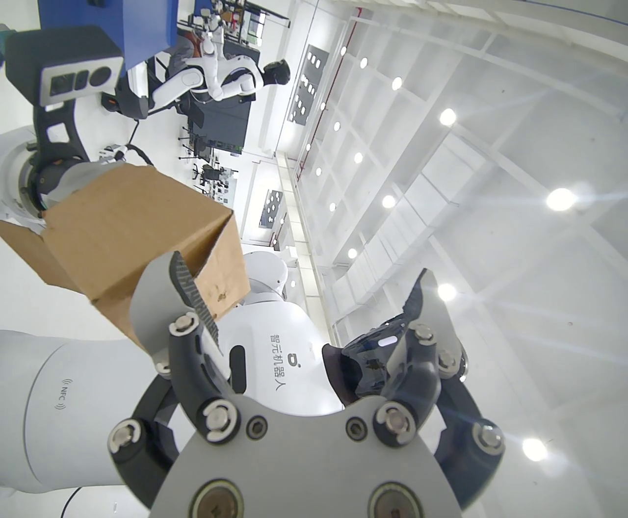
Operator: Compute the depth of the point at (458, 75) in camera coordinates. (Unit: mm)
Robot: 4002
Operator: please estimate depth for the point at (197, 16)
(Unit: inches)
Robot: 73.3
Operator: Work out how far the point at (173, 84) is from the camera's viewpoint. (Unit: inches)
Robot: 74.1
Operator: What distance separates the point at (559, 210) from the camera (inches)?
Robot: 109.6
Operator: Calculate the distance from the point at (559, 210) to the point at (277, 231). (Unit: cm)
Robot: 751.7
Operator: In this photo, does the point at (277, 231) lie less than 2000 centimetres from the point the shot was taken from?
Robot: Yes.
